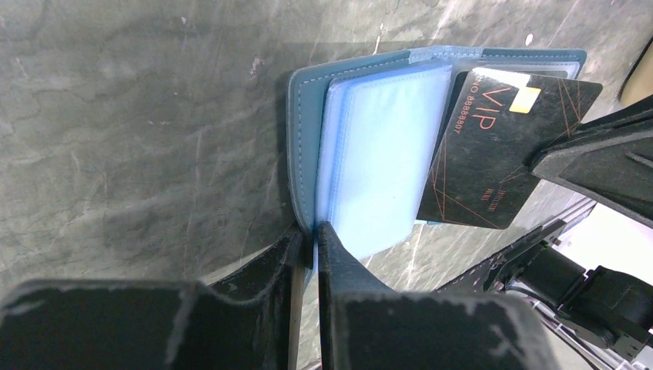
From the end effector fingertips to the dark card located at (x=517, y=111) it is 0.102 m.
